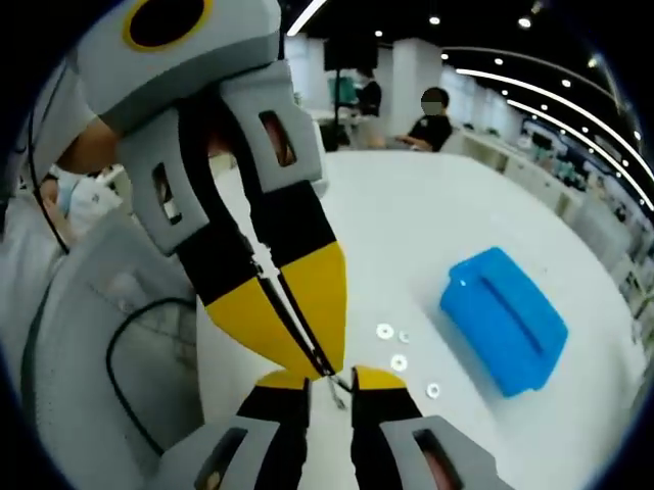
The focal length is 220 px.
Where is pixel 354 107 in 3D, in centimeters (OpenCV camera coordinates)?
(20.0, -127.1, 147.7)

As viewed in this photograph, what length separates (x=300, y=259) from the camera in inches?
2.56

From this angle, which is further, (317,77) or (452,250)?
(317,77)

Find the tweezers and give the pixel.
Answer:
(307, 342)

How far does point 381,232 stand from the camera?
1.117 feet

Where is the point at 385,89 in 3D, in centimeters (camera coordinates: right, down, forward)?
(99.9, -306.3, 290.3)

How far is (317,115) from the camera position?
1.909 metres

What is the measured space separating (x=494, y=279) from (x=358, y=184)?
35.6 centimetres

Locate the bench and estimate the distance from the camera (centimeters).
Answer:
[409, 225], 35.8 centimeters

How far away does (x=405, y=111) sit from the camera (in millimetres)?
2766

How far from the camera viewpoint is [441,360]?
184 millimetres

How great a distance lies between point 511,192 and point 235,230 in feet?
2.933

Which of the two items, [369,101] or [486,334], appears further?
[369,101]

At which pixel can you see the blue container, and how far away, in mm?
[504, 320], 209 mm

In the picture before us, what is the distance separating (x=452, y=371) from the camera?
175 mm

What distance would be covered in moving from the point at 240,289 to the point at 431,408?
0.645 feet

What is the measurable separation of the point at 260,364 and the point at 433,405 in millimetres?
170

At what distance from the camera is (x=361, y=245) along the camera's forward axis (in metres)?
0.315

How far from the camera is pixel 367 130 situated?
189.3cm

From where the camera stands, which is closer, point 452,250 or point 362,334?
point 362,334
